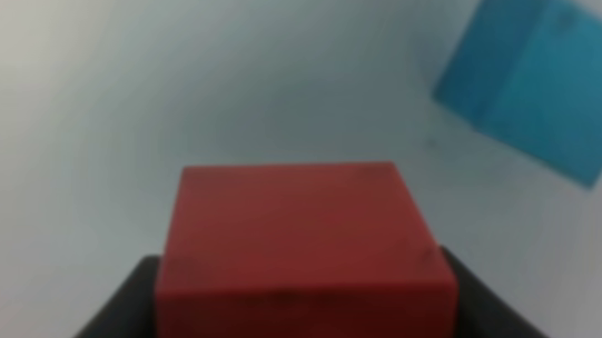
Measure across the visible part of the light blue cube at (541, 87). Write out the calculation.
Real size ≈ 4.1 cm
Opposite edges: (511, 145), (583, 9)
Size in the image = √((583 - 511)² + (145 - 9)²) = 154 px
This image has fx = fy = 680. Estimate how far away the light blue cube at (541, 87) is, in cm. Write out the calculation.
Depth = focal length · real size / size in the image = 680 · 4.1 / 154 = 18.1 cm
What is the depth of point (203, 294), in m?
0.10
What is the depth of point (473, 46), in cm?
21.5
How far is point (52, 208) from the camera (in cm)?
22.0
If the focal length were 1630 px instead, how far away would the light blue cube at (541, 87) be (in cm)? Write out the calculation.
Depth = focal length · real size / size in the image = 1630 · 4.1 / 154 = 43.4 cm
